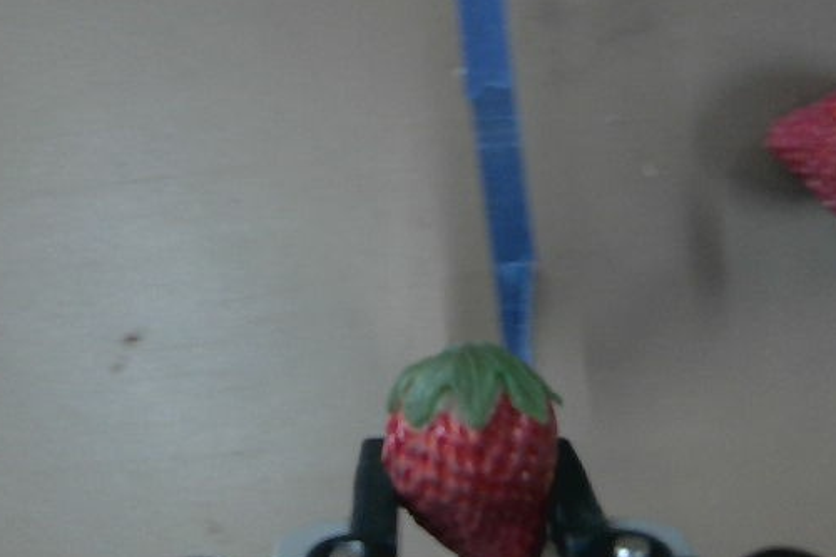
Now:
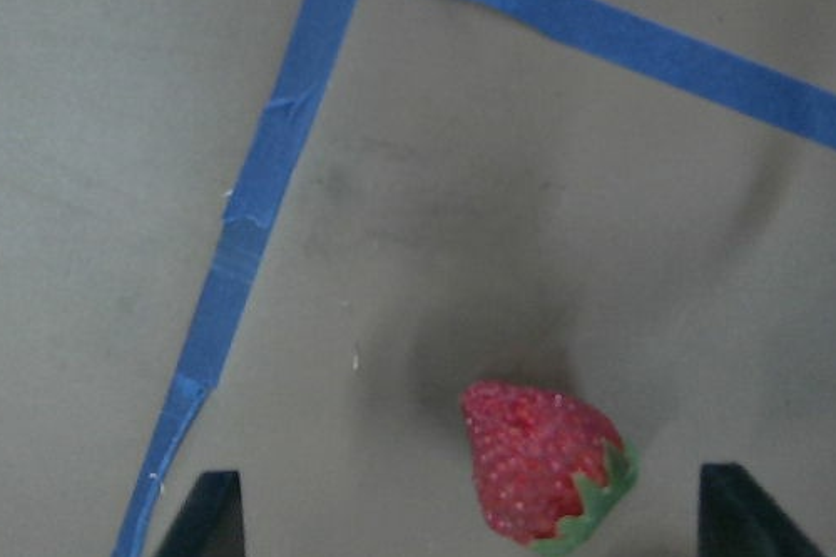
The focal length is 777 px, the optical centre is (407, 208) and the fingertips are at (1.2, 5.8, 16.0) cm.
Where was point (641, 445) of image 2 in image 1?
out of view
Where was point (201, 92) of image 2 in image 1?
out of view
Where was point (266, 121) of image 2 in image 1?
out of view
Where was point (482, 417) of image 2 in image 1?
[800, 141]
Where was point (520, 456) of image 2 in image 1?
out of view
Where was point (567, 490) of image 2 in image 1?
out of view
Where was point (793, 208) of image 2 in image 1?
out of view
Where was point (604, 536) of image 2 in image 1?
out of view
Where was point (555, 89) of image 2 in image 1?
out of view
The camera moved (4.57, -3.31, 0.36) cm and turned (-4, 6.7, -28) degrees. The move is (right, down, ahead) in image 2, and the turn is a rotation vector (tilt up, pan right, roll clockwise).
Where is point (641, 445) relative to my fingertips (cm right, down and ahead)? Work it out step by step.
Match in image 1: out of view, so can't triangulate
Depth ≈ 17.5 cm
Right of the camera = (x - centre x) × depth / focal length = (641 - 407) × 17.5 / 777 = 5.3 cm
Down from the camera = (y - centre y) × depth / focal length = (445 - 208) × 17.5 / 777 = 5.3 cm
Offset = (right, down, depth) - fingertips = (5.3, 5.3, 17.5) - (1.2, 5.8, 16.0) = (4.1, -0.5, 1.5) cm
Between the fingers? no
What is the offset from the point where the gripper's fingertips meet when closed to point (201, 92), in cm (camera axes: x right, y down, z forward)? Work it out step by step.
Match in image 1: out of view, so can't triangulate
Depth ≈ 15.9 cm
Right of the camera = (x - centre x) × depth / focal length = (201 - 407) × 15.9 / 777 = -4.2 cm
Down from the camera = (y - centre y) × depth / focal length = (92 - 208) × 15.9 / 777 = -2.4 cm
Offset = (right, down, depth) - fingertips = (-4.2, -2.4, 15.9) - (1.2, 5.8, 16.0) = (-5.4, -8.2, -0.1) cm
Between the fingers? no
